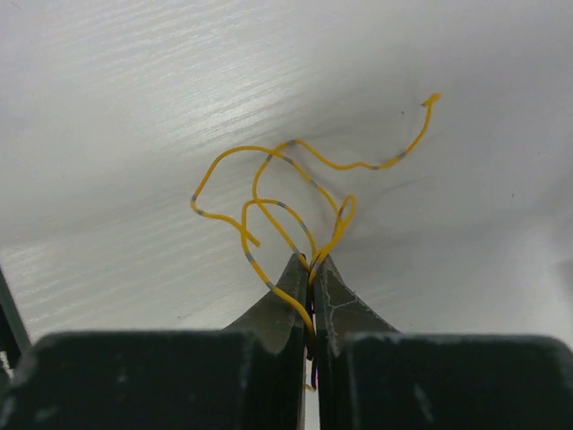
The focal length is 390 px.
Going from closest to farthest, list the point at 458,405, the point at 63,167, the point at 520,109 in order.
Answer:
1. the point at 458,405
2. the point at 520,109
3. the point at 63,167

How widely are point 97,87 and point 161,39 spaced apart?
0.107ft

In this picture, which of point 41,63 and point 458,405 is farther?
point 41,63

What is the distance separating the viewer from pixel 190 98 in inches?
6.24

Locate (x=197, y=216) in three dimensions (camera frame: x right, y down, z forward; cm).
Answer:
(-3.6, 0.1, 16.3)

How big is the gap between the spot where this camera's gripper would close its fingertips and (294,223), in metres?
0.02

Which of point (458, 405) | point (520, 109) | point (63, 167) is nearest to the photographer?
point (458, 405)

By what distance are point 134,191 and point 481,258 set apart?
145 mm

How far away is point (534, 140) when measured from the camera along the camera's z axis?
0.15 meters

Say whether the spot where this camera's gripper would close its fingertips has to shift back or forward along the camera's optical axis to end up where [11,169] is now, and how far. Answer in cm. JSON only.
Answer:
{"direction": "forward", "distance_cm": 1.9}

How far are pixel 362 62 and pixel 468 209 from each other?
0.238 feet

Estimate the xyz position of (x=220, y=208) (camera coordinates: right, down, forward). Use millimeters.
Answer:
(-27, -3, 162)

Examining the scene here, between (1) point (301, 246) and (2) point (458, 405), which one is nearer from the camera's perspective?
(2) point (458, 405)

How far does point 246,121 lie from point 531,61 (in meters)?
0.12

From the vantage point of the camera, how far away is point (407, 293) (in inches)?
6.20

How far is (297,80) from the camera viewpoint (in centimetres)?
15.3

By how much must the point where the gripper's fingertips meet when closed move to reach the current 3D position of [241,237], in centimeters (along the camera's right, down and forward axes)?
(-2.8, -0.8, 1.3)

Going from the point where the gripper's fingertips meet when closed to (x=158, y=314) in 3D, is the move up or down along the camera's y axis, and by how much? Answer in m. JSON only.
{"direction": "down", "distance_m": 0.025}

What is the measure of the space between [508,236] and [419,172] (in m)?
0.04

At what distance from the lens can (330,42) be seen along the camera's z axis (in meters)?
0.15

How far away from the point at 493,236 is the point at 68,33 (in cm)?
19.0

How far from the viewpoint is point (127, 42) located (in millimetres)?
159

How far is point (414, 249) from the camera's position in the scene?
0.15 m

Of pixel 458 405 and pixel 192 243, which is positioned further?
pixel 192 243

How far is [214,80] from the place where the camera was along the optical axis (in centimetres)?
15.7

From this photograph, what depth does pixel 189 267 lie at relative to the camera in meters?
0.17

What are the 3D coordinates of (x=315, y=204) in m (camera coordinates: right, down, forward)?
(0.012, -0.004, 0.158)
